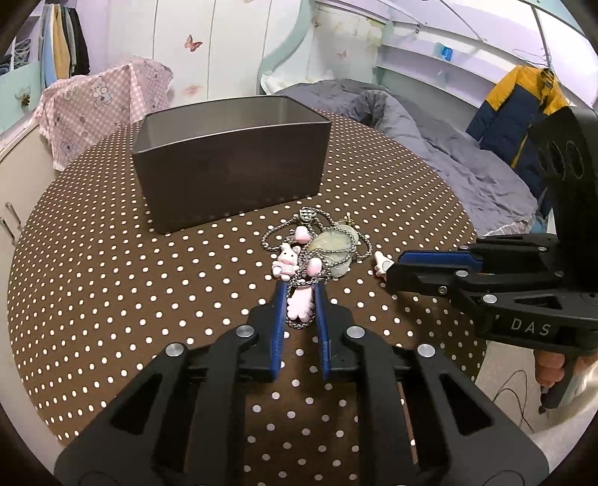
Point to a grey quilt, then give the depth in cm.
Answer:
(430,131), 104.1 cm

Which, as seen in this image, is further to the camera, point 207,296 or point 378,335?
point 207,296

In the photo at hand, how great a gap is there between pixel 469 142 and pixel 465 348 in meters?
1.241

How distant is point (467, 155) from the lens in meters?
0.852

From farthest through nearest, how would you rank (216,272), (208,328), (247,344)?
(216,272)
(208,328)
(247,344)

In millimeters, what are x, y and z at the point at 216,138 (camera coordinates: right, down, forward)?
(-49, -55, 122)

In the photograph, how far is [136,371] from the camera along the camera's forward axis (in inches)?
3.16

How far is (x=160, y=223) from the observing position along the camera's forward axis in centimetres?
14.1

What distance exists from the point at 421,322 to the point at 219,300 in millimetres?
123

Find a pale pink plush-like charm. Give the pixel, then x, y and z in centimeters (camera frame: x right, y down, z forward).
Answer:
[301,303], at (0.1, 3.9, 12.1)

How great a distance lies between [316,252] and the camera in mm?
144

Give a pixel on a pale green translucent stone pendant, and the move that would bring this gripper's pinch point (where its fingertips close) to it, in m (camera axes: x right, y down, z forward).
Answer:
(333, 245), offset (0.022, -0.026, 0.019)

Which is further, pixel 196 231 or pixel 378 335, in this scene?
pixel 196 231

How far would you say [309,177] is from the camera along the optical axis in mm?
182

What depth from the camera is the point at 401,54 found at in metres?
1.390

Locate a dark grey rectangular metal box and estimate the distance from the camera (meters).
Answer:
(227,165), 0.138 meters

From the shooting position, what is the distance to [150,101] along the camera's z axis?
0.827 metres

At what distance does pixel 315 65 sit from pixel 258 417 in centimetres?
199.2

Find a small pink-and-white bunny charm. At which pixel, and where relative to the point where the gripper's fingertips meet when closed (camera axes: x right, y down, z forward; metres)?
[285, 262], offset (-0.008, -0.017, 0.007)

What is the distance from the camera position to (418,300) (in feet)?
0.442

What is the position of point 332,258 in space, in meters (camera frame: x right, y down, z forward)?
(0.020, 0.017, 0.142)

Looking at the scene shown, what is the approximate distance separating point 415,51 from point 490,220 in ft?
5.245
